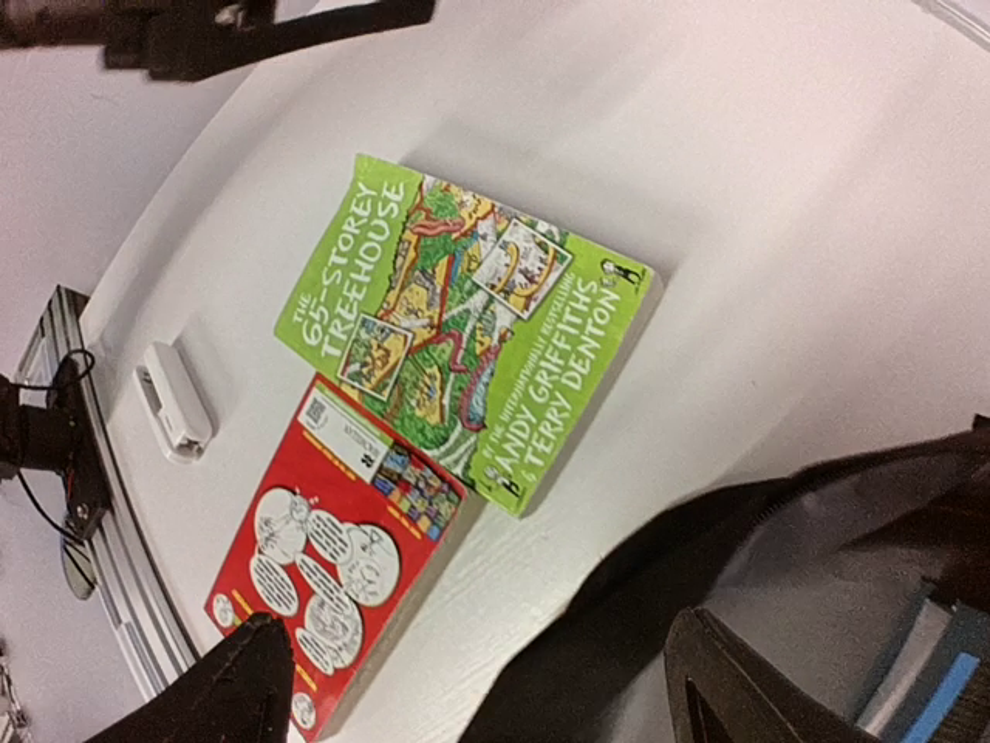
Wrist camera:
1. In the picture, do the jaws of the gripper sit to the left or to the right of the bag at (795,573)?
left
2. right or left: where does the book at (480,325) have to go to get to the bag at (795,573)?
right
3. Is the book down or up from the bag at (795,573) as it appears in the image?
up
